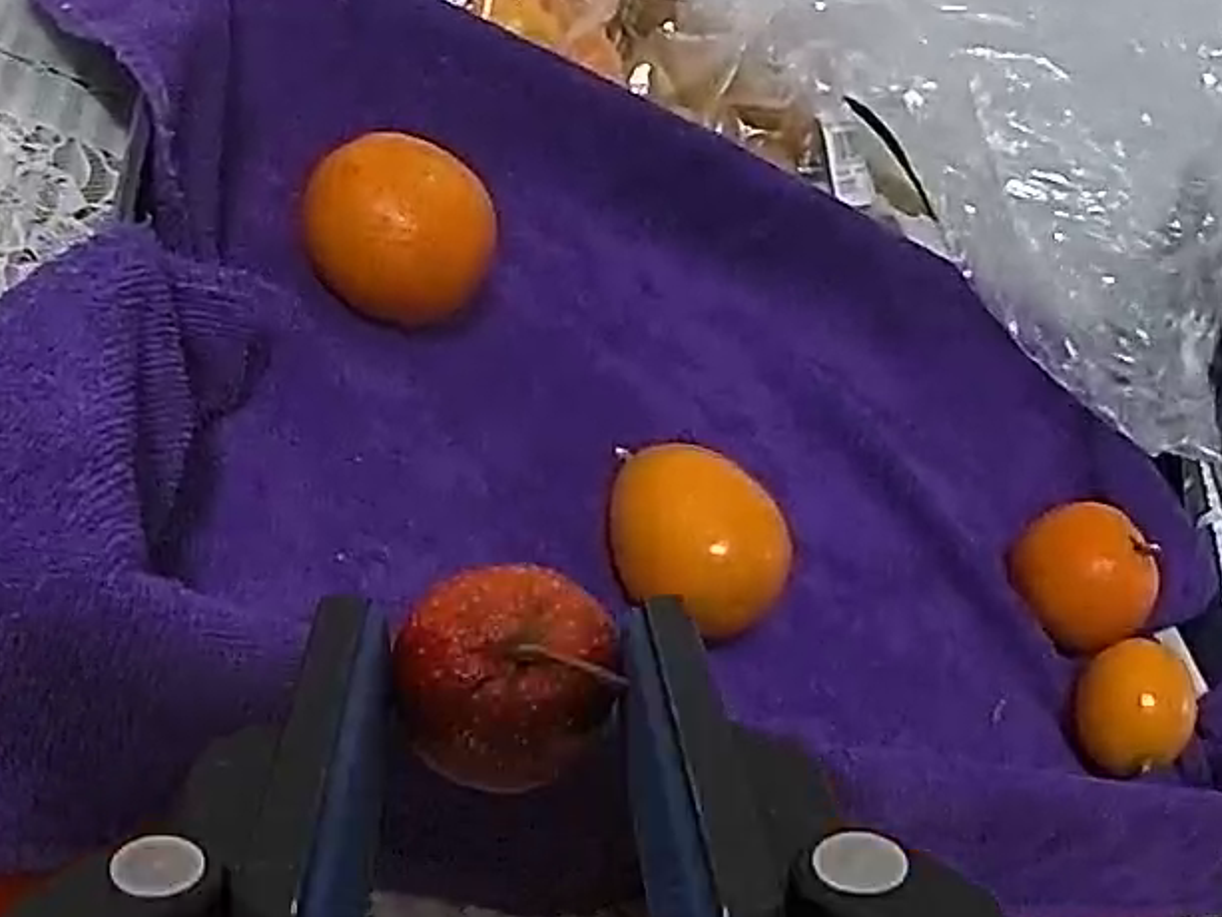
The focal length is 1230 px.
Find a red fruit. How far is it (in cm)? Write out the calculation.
Position in the image: (503, 666)
Endpoints: (430, 763), (575, 582)
Size in the image = sqrt((575 - 430)^2 + (763 - 582)^2) = 232 px
Real size: about 2.2 cm
Depth = focal length * real size / size in the image = 1230 * 2.2 / 232 = 11.7 cm
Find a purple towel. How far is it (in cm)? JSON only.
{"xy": [60, 551], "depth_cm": 12.7}
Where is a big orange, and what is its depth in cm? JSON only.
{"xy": [1091, 577], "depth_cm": 29.4}
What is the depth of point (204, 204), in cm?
22.5
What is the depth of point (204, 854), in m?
0.078
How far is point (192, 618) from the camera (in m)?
0.131
